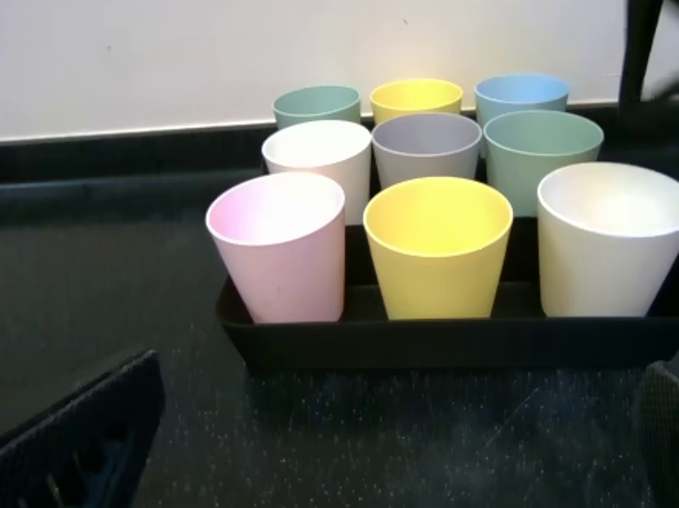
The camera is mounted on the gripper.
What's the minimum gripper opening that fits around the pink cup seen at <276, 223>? It's about 0.066 m across.
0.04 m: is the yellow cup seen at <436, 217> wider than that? Yes
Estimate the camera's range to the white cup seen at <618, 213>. The white cup seen at <618, 213> sits about 0.277 m away.
